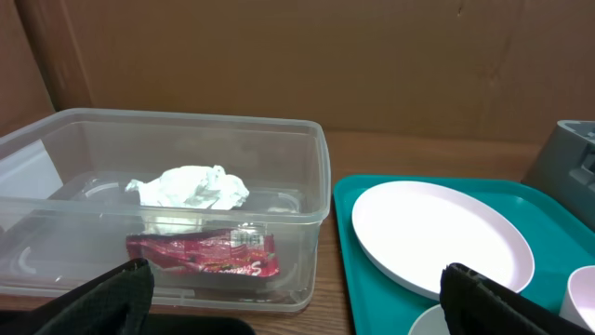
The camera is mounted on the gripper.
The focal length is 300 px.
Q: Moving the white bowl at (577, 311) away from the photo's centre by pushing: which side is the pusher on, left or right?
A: Left
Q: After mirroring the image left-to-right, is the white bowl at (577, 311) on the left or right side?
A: Left
